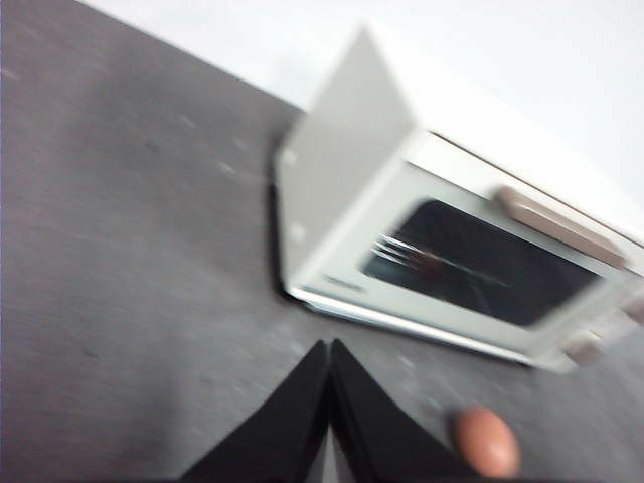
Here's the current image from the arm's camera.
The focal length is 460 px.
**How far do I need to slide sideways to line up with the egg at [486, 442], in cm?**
12.7 centimetres to the right

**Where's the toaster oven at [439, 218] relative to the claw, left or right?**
Right

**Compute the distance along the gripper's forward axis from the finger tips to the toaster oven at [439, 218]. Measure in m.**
Approx. 0.219 metres

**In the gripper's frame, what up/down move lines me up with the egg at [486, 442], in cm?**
21.4 centimetres down

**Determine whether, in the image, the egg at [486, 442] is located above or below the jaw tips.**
Below

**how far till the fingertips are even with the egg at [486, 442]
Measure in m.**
Approx. 0.189 metres

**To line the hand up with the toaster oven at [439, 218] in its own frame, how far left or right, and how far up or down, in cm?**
8.0 centimetres to the right, 3.2 centimetres down

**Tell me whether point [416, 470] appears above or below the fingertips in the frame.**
Below

